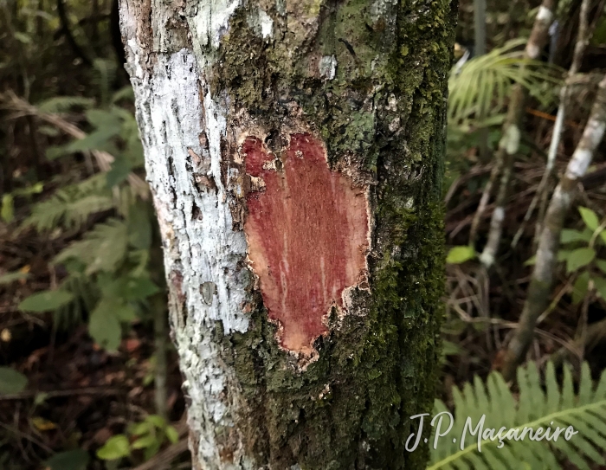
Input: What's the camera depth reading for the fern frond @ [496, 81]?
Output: ~941 millimeters.
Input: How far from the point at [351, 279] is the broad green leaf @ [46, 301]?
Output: ~686 millimeters.
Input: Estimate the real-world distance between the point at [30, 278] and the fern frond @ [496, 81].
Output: ~1124 millimeters.
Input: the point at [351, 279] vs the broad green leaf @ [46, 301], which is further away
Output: The broad green leaf @ [46, 301].
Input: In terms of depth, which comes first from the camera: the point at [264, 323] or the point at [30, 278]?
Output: The point at [264, 323].
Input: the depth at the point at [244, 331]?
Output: ~511 millimeters.
